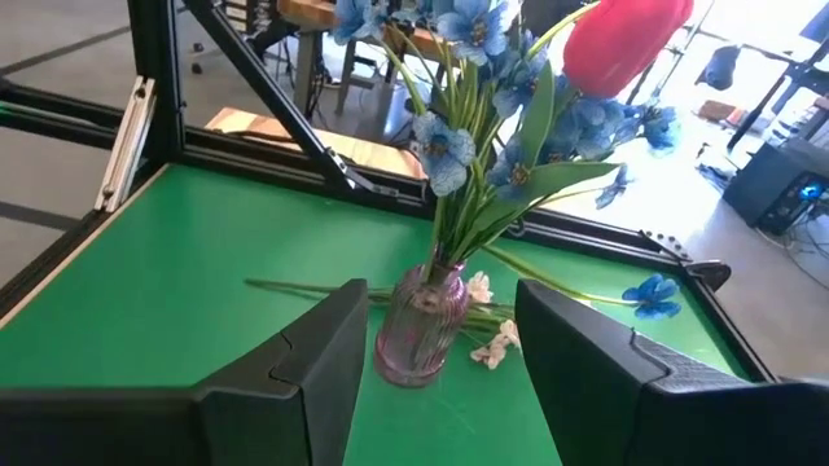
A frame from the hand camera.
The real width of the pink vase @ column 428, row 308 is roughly 5.7 cm.
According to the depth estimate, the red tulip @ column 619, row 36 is 14.6 cm from the camera.
